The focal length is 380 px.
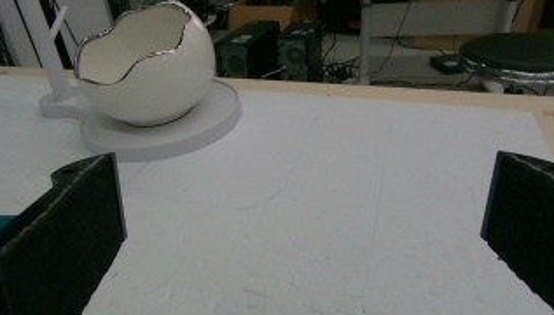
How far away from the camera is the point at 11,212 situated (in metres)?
0.288

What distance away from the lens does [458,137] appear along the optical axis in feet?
1.085

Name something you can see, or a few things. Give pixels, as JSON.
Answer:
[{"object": "bowl", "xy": [140, 55]}]

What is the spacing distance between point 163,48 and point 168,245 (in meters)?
0.238

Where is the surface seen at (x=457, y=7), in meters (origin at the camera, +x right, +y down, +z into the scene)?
(0.776, -0.646, 1.653)

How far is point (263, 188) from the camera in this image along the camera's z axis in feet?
0.960

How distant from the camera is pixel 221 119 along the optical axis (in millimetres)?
365

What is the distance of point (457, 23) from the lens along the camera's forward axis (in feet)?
5.548

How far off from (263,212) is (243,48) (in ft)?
4.706

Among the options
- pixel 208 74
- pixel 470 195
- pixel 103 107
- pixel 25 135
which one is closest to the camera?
pixel 470 195

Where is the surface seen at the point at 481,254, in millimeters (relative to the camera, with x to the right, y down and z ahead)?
(119, 57, 226)

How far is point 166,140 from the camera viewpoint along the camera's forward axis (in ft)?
1.115

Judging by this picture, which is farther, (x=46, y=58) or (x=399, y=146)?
(x=46, y=58)

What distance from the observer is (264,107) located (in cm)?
40.7

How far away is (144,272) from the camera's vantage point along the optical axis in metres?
0.232

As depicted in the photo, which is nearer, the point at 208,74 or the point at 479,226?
the point at 479,226

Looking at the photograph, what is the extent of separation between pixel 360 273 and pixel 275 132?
0.176 meters

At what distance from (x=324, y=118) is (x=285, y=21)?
2.191 m
